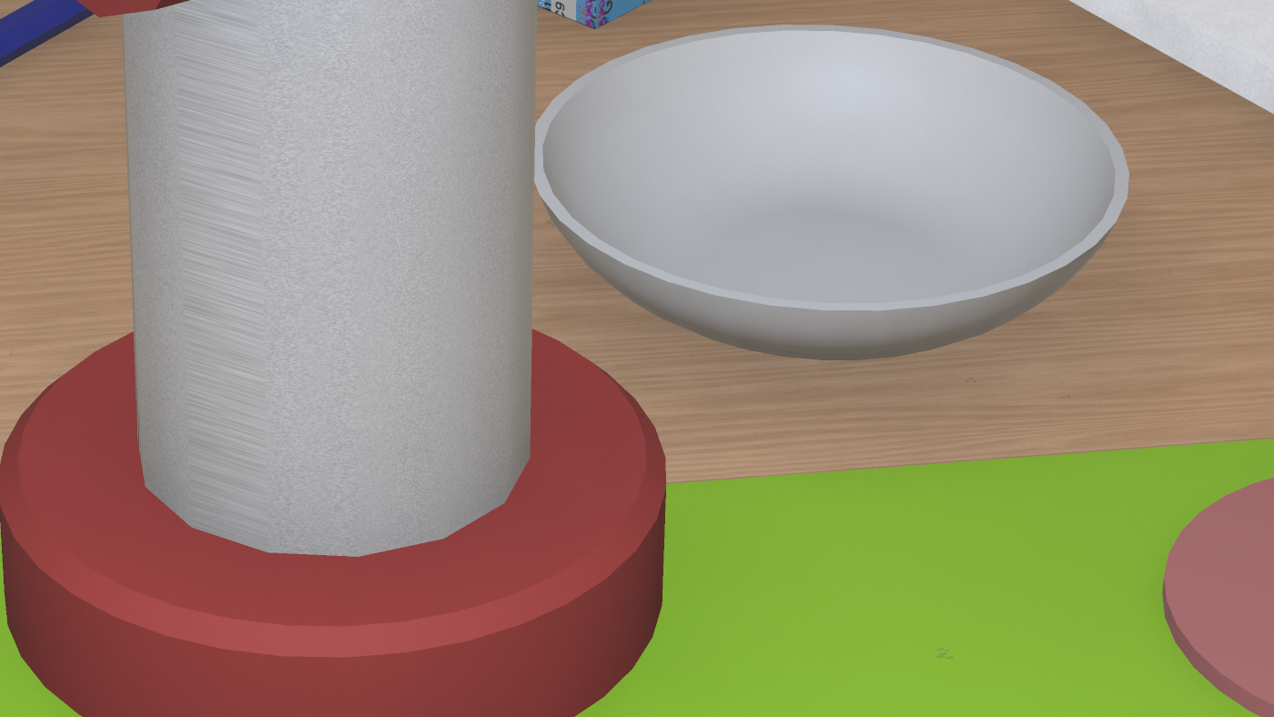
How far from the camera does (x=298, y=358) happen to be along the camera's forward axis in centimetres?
78.3

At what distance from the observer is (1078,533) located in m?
0.88

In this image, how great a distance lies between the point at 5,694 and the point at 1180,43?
0.37 meters

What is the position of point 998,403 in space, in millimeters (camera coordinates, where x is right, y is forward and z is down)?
(77, 924, 10)

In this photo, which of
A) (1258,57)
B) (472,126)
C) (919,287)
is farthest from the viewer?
(1258,57)

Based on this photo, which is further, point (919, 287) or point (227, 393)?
point (919, 287)

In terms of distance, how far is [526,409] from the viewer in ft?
2.71

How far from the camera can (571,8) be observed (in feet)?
3.52

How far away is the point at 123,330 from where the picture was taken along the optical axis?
0.94m

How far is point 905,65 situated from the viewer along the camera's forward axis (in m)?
1.00

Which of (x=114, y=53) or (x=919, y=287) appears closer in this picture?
(x=919, y=287)

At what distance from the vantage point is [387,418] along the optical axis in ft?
2.60

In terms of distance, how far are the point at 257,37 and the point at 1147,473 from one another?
24.3 cm

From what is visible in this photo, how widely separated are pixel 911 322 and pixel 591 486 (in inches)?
4.04

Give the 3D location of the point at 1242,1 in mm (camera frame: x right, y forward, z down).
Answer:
(151, 1086, -89)

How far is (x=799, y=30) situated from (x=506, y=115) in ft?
0.77

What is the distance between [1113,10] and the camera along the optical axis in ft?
3.54

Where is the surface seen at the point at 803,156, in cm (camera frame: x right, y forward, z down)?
(3.8, 99.9, -4.6)

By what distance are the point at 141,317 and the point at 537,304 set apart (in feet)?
0.55

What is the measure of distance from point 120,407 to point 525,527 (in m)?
0.09

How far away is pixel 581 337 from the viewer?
0.94 metres

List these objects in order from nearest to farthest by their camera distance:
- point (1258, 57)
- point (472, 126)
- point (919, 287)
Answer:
point (472, 126) < point (919, 287) < point (1258, 57)
